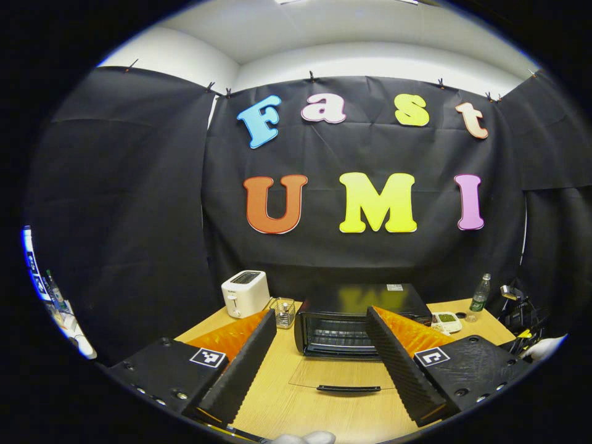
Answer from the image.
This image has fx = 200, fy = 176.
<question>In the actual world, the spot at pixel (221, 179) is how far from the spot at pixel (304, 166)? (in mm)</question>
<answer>402mm.</answer>
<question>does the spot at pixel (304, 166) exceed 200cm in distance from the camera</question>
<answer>No.</answer>
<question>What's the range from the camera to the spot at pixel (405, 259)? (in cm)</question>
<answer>69.4cm.</answer>
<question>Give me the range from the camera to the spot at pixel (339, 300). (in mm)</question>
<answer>443mm.</answer>
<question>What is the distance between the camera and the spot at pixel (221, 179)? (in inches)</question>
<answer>34.8in.</answer>
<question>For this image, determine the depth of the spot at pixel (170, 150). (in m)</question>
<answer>0.707m.</answer>
